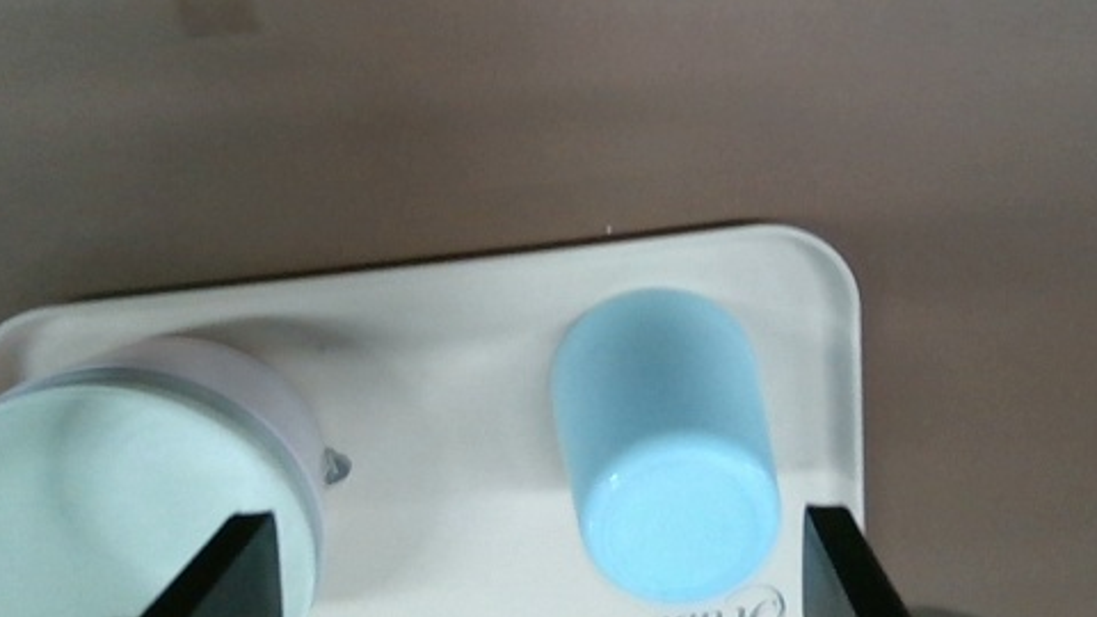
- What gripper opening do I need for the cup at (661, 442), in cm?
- 6.1 centimetres.
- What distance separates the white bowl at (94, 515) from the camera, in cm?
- 30.5 centimetres.
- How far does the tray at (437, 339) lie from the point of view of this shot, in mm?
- 321 millimetres.
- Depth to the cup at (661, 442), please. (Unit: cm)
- 24.8 centimetres.
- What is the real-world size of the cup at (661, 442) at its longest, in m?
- 0.104 metres.
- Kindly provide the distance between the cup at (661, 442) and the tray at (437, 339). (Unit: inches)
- 4.2 inches.
